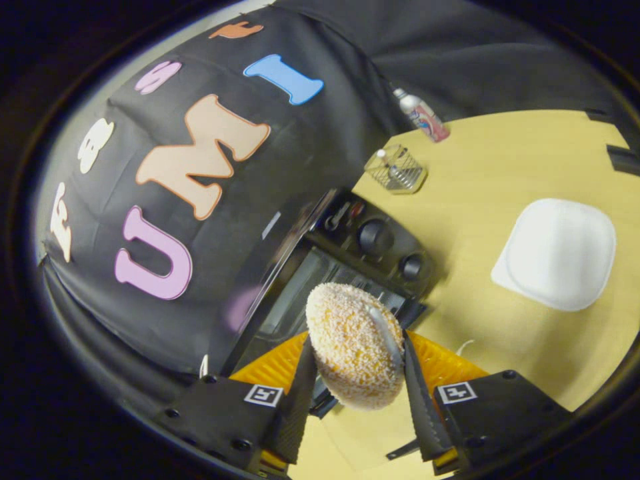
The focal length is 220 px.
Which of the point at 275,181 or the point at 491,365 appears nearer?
the point at 491,365

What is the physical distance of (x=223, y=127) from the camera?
0.527 m

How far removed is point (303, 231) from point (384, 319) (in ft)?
0.330

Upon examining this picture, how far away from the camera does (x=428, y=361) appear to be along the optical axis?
8.4cm

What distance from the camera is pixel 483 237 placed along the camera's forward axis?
23.2cm

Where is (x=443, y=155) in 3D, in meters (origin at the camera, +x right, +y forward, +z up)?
(0.276, 0.413, 0.234)

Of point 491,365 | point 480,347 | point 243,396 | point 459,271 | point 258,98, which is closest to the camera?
point 243,396

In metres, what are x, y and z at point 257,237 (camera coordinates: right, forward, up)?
(-0.195, 0.656, 0.012)

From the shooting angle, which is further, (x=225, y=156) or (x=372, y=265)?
(x=225, y=156)

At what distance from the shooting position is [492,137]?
1.007ft

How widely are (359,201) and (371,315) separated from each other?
11.5 cm

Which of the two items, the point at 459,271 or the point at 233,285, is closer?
the point at 459,271

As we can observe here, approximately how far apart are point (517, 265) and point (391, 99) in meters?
0.862

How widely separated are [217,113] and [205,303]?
2.241 feet

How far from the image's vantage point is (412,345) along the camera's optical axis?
4.06 inches

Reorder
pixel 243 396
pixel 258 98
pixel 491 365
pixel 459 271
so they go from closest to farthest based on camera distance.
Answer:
pixel 243 396 → pixel 491 365 → pixel 459 271 → pixel 258 98

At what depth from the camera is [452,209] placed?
0.309m

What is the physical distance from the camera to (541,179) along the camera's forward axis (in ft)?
0.593

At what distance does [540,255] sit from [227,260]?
0.720 meters

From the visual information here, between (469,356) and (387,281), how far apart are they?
0.136 metres

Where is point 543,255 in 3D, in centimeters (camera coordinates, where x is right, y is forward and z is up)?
(23.1, 13.8, -1.5)

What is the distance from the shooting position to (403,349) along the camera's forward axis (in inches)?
4.08

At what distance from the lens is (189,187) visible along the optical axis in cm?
54.0
